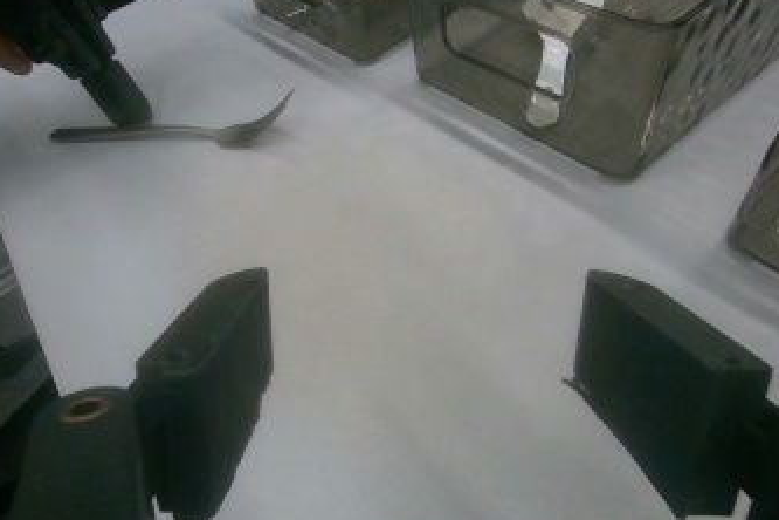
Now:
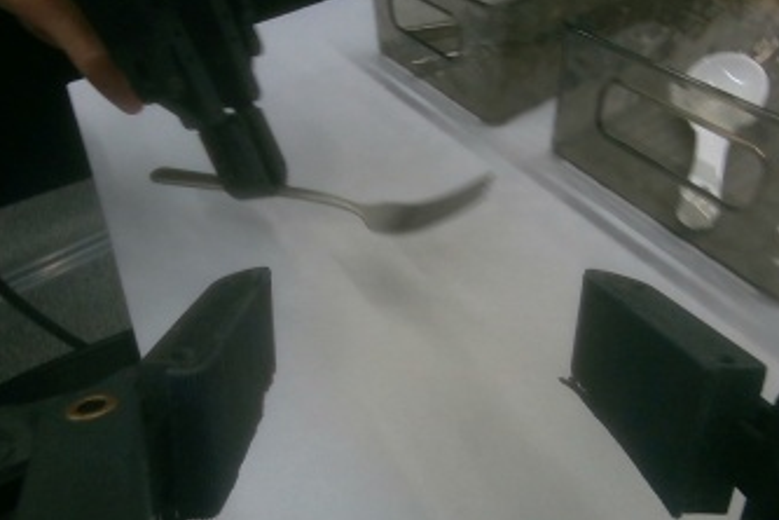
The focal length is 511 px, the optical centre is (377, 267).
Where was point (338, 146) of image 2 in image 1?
[219, 105]
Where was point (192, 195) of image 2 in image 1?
[79, 172]
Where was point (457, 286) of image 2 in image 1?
[333, 213]
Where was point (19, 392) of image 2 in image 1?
out of view
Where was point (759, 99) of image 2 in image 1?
[598, 2]
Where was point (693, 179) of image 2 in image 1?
[539, 83]
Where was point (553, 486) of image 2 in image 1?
[419, 367]
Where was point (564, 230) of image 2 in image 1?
[431, 148]
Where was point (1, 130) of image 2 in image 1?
out of view
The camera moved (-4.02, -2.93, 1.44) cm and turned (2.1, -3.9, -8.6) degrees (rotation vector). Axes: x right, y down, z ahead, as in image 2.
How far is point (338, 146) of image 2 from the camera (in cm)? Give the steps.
In image 1: (219, 105)
Lens distortion: small
With the camera's turn undone = (219, 105) rotated by (-2.1, 3.9, 8.6) degrees = (282, 109)
Parallax in x = 282 − 338 = -56 px
Pixels from centre = 282 − 377 = -95 px
Depth = (focal length × move right − pixels from centre × move ahead) ÷ parallax = (511 × (-4.02) − (-95) × 1.44) ÷ (-56) = (-2054.22 − (-136.8)) ÷ (-56) = -1917.42 ÷ (-56) = 34.2 cm
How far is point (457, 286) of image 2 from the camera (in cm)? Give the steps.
In image 1: (333, 213)
Lens distortion: small
With the camera's turn undone = (333, 213) rotated by (-2.1, 3.9, 8.6) degrees = (375, 229)
Parallax in x = 375 − 457 = -82 px
Pixels from centre = 375 − 377 = -2 px
Depth = (focal length × move right − pixels from centre × move ahead) ÷ parallax = (511 × (-4.02) − (-2) × 1.44) ÷ (-82) = (-2054.22 − (-2.88)) ÷ (-82) = -2051.34 ÷ (-82) = 25.0 cm
